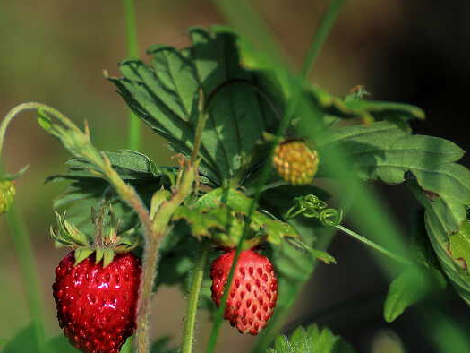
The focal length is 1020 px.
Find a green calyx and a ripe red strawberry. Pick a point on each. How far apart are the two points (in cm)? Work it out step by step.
Green calyx: pixel (95, 245), depth ~ 14.7 cm
Ripe red strawberry: pixel (98, 302), depth ~ 14.3 cm
Offset across the image ~ 0.8 cm
Depth offset = 14.7 - 14.3 = 0.4 cm
Straight-line distance = sqrt(offset across the image**2 + depth offset**2) = sqrt(0.8**2 + 0.4**2) = 0.9 cm
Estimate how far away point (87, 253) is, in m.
0.15
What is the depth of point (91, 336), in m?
0.14
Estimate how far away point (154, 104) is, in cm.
13.0
